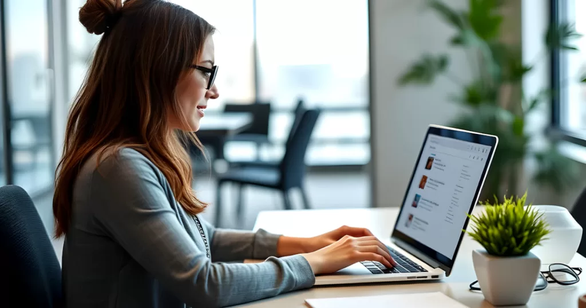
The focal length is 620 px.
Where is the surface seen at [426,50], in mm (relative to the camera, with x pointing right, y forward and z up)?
(828, 3846, 640)

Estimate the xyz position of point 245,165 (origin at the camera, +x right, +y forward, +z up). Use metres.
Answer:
(-0.34, 4.48, -0.08)

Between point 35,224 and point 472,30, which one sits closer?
point 35,224

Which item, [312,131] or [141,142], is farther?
[312,131]

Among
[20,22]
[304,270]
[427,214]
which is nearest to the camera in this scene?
[304,270]

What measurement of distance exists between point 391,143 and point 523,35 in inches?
40.5

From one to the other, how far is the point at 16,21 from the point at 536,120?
3.41 meters

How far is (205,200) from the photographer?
6.15 meters

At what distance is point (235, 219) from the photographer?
16.7 ft

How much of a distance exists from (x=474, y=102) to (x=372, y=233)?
2320 mm

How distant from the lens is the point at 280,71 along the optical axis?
7.48 metres

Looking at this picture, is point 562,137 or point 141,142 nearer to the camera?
point 141,142

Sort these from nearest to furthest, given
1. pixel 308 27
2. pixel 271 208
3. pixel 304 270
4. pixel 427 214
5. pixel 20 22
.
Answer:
1. pixel 304 270
2. pixel 427 214
3. pixel 20 22
4. pixel 271 208
5. pixel 308 27

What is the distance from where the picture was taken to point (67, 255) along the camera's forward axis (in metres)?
1.18

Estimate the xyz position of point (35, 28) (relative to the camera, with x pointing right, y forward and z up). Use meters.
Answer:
(-1.84, 4.44, 0.90)

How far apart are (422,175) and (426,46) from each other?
2576mm

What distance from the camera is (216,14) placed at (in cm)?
723

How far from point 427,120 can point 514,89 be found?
1.85 feet

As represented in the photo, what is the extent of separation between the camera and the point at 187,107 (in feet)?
4.21

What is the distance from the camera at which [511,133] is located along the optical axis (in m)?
3.47

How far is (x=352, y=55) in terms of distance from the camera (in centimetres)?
748

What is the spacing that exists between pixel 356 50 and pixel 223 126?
3.40 metres

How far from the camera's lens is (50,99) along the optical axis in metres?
4.77
